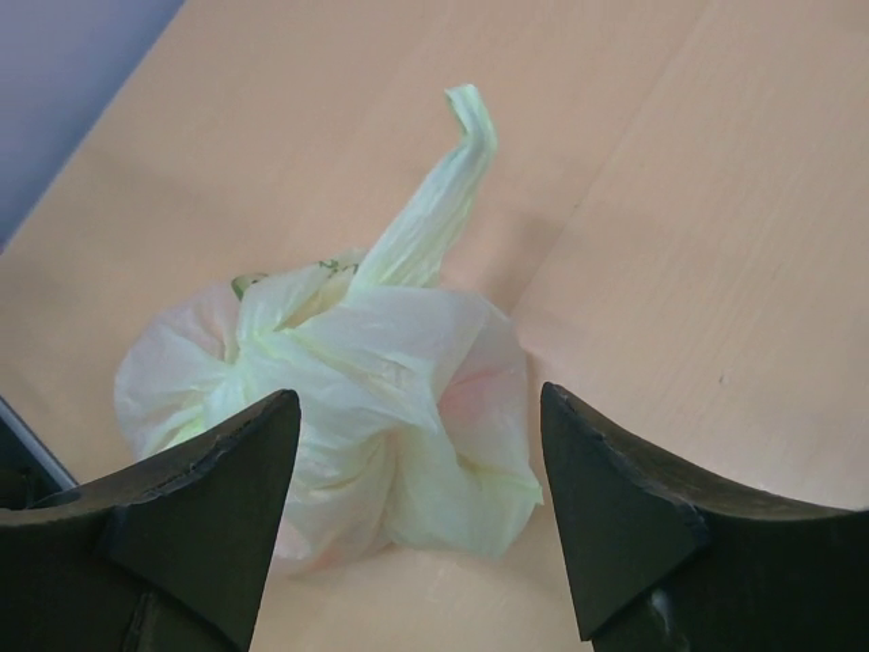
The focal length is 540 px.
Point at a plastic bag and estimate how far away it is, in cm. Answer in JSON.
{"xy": [405, 370], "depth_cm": 23.8}
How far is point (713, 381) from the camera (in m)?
0.324
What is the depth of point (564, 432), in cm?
12.1
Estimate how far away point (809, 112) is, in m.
0.352
